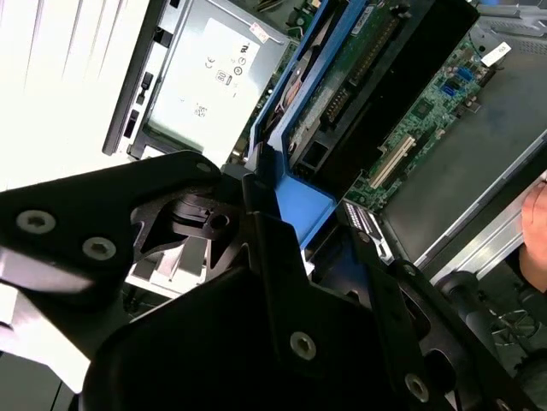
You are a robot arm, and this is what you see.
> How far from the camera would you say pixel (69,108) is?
It's 438 mm away.
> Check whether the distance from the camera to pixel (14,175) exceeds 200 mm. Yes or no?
Yes
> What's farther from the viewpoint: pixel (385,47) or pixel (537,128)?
Pixel (537,128), I'd say.
